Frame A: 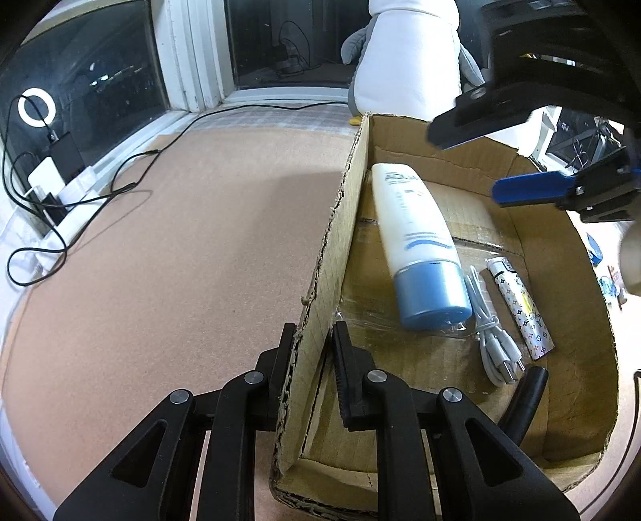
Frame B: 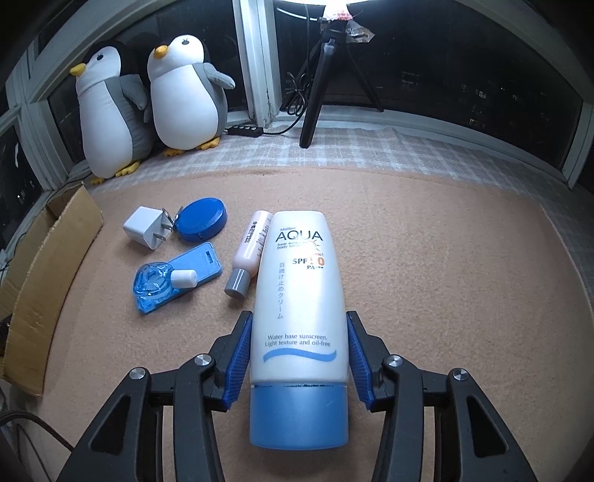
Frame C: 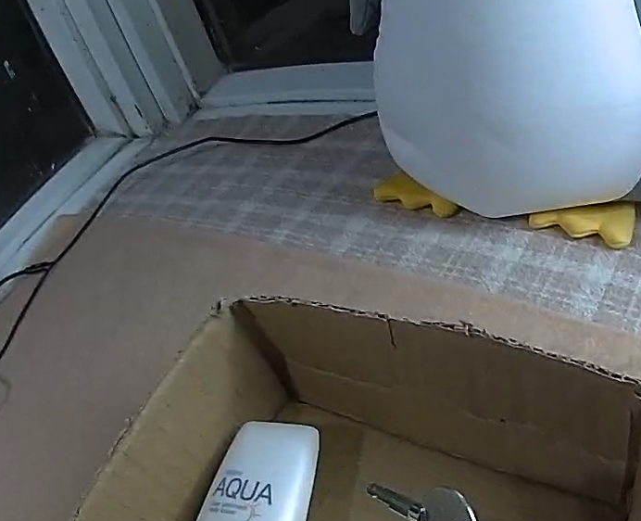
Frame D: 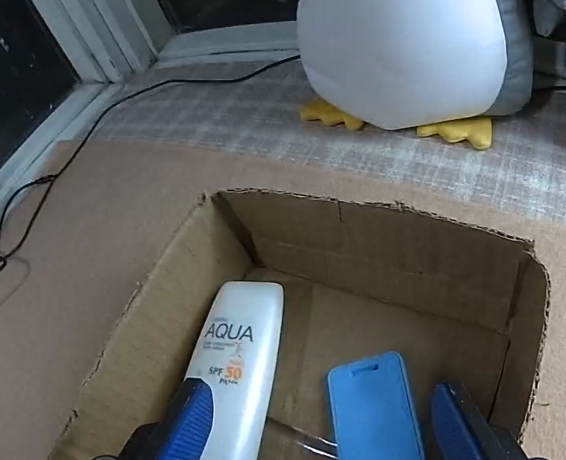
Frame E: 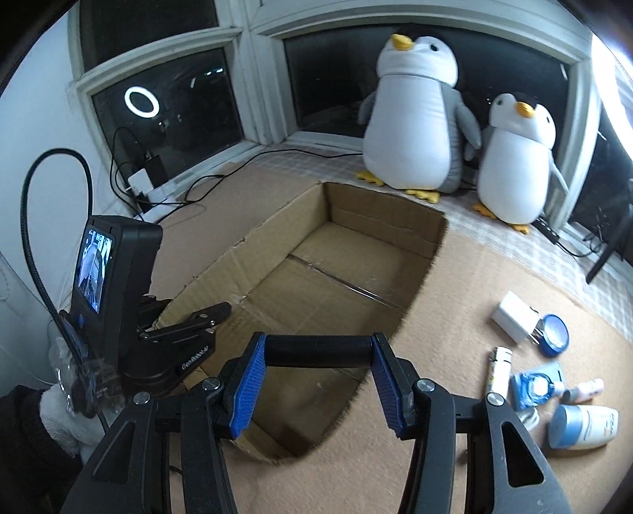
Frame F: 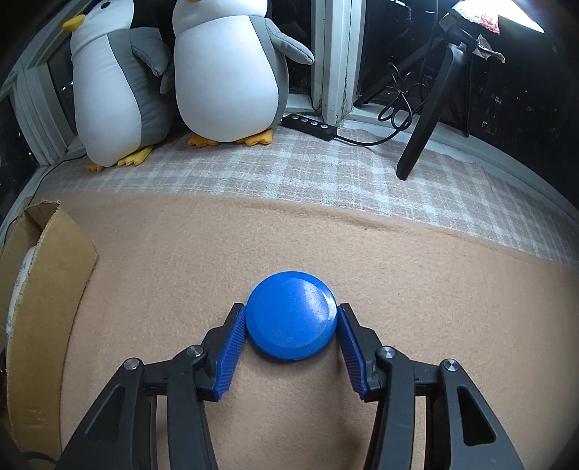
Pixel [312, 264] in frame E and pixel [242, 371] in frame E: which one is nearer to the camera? pixel [242, 371] in frame E
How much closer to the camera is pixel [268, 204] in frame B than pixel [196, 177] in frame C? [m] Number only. 0.261
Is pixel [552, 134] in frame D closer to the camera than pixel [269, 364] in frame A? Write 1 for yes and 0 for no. 0
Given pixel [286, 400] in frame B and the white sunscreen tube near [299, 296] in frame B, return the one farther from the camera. white sunscreen tube near [299, 296] in frame B
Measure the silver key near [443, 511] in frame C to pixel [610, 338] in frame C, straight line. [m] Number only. 0.142
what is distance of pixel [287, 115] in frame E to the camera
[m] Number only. 0.568
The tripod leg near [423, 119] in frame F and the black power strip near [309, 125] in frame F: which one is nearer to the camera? tripod leg
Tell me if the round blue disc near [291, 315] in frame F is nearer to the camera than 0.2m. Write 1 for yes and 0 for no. 1
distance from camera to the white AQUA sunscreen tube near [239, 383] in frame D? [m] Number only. 0.175
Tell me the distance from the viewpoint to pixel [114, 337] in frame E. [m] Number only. 0.093
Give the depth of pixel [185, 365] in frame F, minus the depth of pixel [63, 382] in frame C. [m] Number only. -0.278
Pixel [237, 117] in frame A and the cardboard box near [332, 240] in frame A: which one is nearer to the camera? cardboard box near [332, 240] in frame A
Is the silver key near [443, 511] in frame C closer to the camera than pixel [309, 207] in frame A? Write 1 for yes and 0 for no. 1
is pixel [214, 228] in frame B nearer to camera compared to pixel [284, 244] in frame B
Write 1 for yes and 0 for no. 0
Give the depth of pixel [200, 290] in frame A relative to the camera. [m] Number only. 0.157
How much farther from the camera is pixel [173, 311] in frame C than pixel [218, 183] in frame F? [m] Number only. 0.153
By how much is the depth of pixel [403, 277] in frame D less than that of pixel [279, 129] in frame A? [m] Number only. 0.120
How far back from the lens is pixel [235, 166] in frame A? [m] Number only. 0.252
